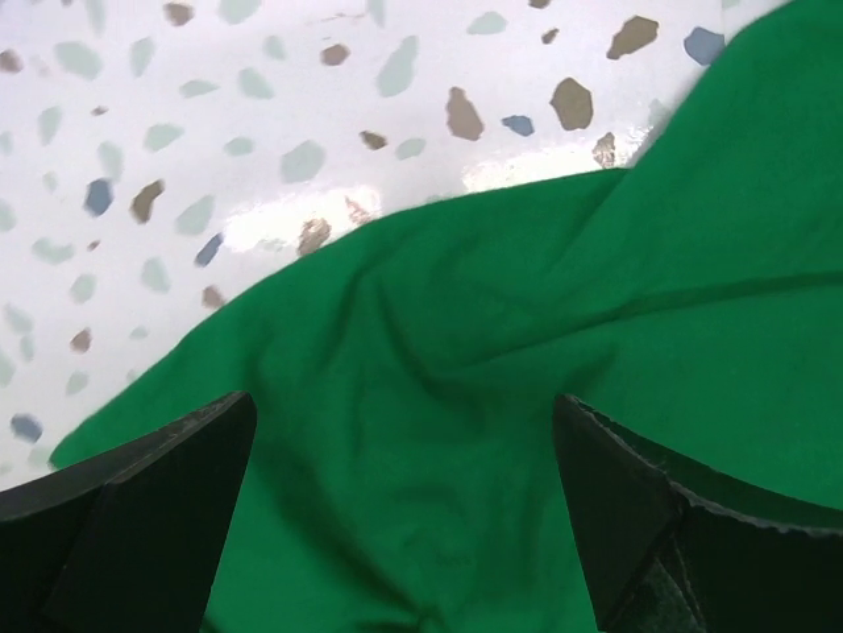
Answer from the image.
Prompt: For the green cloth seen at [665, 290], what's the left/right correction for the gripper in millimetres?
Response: 96 mm to the right

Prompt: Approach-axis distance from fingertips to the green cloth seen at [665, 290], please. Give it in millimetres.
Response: approx. 53 mm

